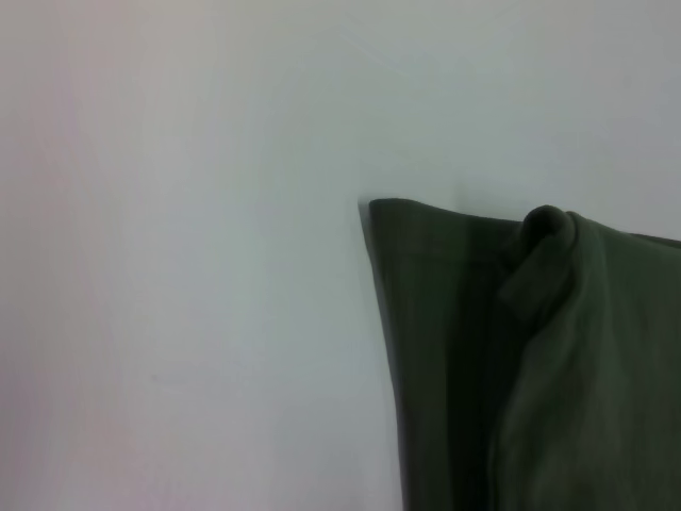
In this picture, how far from the camera is the shirt at [553, 372] in millimeters? Just the number.
Answer:
213
Which one's nearer, pixel [636, 58] or pixel [447, 433]?
Answer:
pixel [447, 433]
Estimate depth: pixel [466, 224]. Use millimeters. Just the number.
Answer:
241
I need to know which is nearer the camera, pixel [245, 494] or pixel [484, 23].
Answer:
pixel [245, 494]
Using depth, how far is the shirt at [553, 372] from pixel [484, 23] in millimeters? Just the number.
Answer:
164
